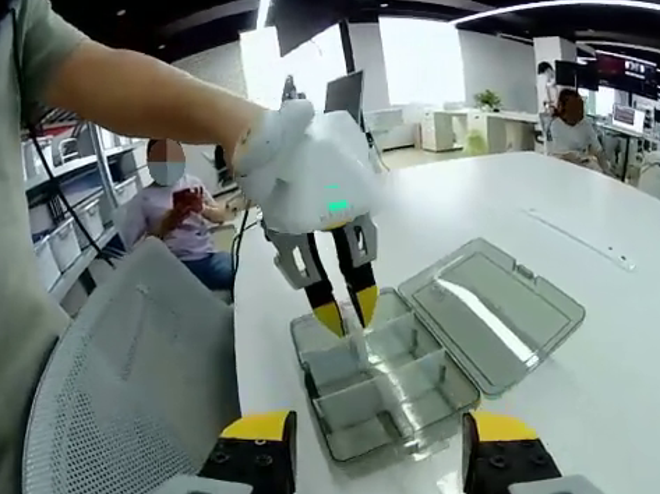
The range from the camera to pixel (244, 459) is 6.6 centimetres.
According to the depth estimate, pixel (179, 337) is 30.6 centimetres from the camera.
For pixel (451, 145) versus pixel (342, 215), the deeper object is pixel (451, 145).
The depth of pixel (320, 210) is 15.0 centimetres.
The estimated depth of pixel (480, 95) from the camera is 345.9 centimetres.
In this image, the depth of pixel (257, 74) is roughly 335.6 centimetres.
